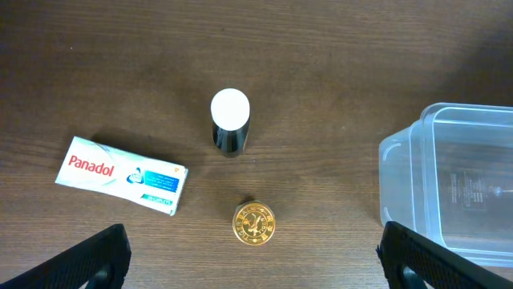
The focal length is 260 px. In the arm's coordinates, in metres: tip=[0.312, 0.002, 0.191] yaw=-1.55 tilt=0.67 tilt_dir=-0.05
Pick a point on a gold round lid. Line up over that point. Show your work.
Gold round lid: at (253, 217)
Where the gripper would land: (246, 216)
Offset right in the image ≈ 0.007 m
Offset up in the image ≈ -0.002 m
Image right, in the arm's axes = (cos(yaw), sin(yaw)) = (cos(-1.55), sin(-1.55)) = (0.021, -1.000)
Image up, in the arm's axes = (-sin(yaw), cos(yaw)) = (1.000, 0.021)
Move = offset right · image right + offset up · image up = 0.007 · (0.021, -1.000) + (-0.002) · (1.000, 0.021) = (-0.002, -0.007) m
New position = tip + move = (0.312, 0.002) + (-0.002, -0.007) = (0.310, -0.005) m
Length of the move = √((-0.002)² + (-0.007)²) = 0.007 m
Lined up before moving (within 0.02 m)? 0.007 < 0.02, so yes
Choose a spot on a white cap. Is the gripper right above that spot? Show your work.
White cap: at (230, 103)
Where the gripper would land: (246, 216)
Offset right in the image ≈ -0.015 m
Offset up in the image ≈ 0.086 m
Image right, in the arm's axes = (cos(yaw), sin(yaw)) = (cos(-1.55), sin(-1.55)) = (0.021, -1.000)
Image up, in the arm's axes = (-sin(yaw), cos(yaw)) = (1.000, 0.021)
Move = offset right · image right + offset up · image up = -0.015 · (0.021, -1.000) + 0.086 · (1.000, 0.021) = (0.086, 0.017) m
New position = tip + move = (0.312, 0.002) + (0.086, 0.017) = (0.398, 0.019) m
Length of the move = √(0.086² + 0.017²) = 0.088 m
Lined up (within 0.02 m)? 0.088 ≥ 0.02, so no
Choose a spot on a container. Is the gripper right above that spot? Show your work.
Container: at (446, 157)
Where the gripper would land: (246, 216)
Offset right in the image ≈ 0.249 m
Offset up in the image ≈ 0.068 m
Image right, in the arm's axes = (cos(yaw), sin(yaw)) = (cos(-1.55), sin(-1.55)) = (0.021, -1.000)
Image up, in the arm's axes = (-sin(yaw), cos(yaw)) = (1.000, 0.021)
Move = offset right · image right + offset up · image up = 0.249 · (0.021, -1.000) + 0.068 · (1.000, 0.021) = (0.073, -0.248) m
New position = tip + move = (0.312, 0.002) + (0.073, -0.248) = (0.385, -0.246) m
Length of the move = √(0.073² + (-0.248)²) = 0.259 m
Lined up (within 0.02 m)? 0.259 ≥ 0.02, so no
